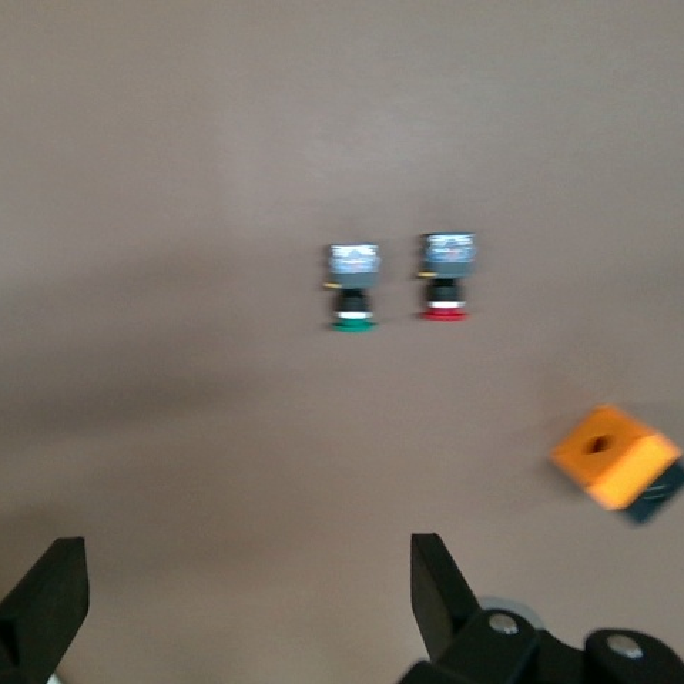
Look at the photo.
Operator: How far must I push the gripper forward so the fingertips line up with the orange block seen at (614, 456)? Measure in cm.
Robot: About 31.3 centimetres.
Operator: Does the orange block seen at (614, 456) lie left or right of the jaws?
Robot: Right, judging by the image.
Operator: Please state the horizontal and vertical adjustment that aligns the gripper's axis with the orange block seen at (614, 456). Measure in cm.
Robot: Move 30.7 centimetres right and 7.7 centimetres down.
